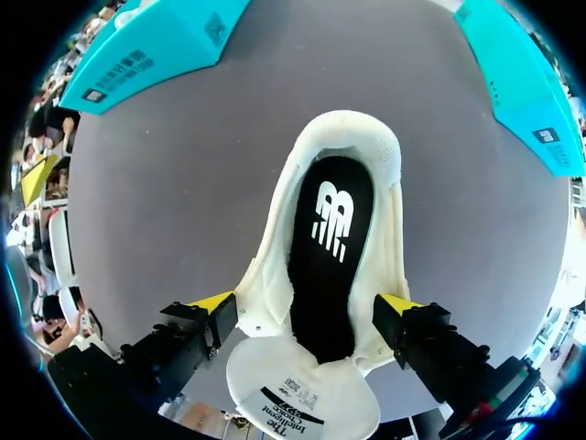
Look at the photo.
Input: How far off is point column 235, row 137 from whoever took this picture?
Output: 0.179 m.
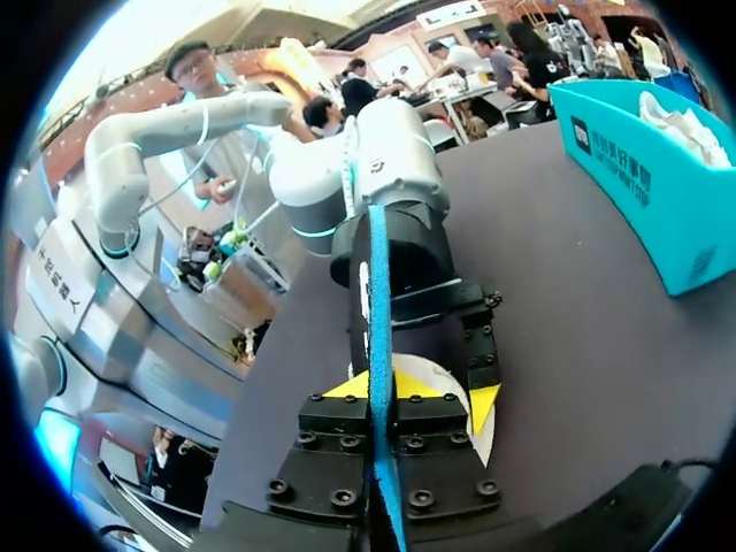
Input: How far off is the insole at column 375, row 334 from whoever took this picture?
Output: 0.088 m.
